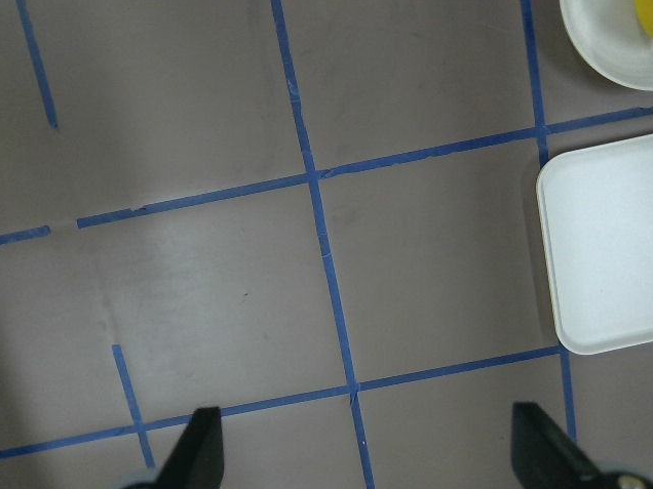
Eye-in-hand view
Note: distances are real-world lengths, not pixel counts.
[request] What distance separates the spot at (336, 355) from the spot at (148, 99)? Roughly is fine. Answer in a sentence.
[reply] The actual distance between the spot at (336, 355) and the spot at (148, 99) is close to 33 cm.
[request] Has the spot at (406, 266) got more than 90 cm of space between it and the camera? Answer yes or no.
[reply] no
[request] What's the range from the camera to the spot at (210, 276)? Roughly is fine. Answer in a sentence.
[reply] From the viewpoint of this photo, the spot at (210, 276) is 51 cm away.
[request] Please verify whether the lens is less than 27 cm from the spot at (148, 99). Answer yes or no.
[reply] no
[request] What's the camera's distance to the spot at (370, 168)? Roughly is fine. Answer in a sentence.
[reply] In this image, the depth of the spot at (370, 168) is roughly 49 cm.
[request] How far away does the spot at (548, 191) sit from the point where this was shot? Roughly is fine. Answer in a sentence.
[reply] The distance between the lens and the spot at (548, 191) is 49 cm.
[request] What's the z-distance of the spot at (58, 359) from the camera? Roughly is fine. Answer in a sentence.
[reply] The z-distance from the camera to the spot at (58, 359) is 53 cm.
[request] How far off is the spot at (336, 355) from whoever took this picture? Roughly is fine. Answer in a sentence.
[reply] From the lens, the spot at (336, 355) is about 53 cm away.
